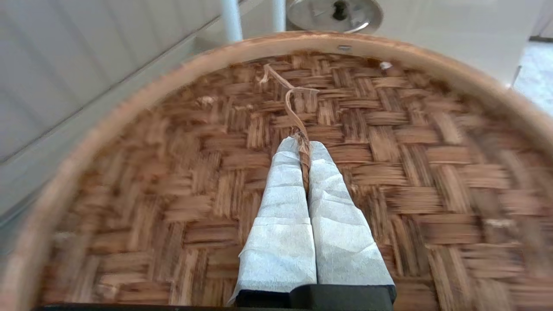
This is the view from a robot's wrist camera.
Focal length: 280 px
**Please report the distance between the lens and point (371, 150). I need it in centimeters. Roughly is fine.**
16 centimetres

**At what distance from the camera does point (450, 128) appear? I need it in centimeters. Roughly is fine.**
16 centimetres

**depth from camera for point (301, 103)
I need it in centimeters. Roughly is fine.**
18 centimetres

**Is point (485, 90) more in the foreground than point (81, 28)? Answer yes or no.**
yes

